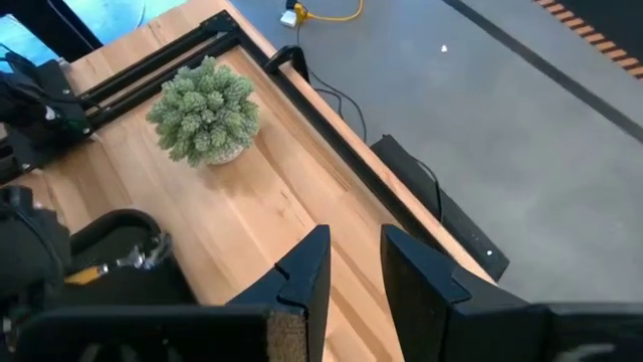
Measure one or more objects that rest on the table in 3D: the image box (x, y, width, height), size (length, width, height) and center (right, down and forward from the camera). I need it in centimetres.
1. green potted plant: [147, 57, 111, 110]; [14.3, 10.6, 14.2]; [-15.5, -7.8, 48.1] cm

